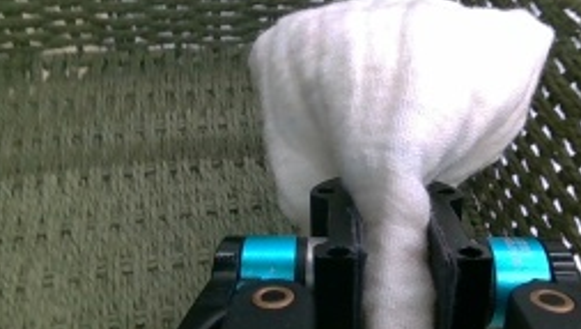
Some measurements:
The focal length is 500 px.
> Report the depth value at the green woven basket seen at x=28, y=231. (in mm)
223
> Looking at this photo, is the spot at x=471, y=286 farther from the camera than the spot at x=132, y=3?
nope
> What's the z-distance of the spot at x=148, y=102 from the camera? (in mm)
273
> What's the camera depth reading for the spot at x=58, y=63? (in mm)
289
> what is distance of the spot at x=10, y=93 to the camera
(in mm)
276
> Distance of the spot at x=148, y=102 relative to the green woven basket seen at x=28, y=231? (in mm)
88
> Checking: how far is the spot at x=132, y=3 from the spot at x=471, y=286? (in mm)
250
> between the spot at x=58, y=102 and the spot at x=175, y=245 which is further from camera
spot at x=58, y=102
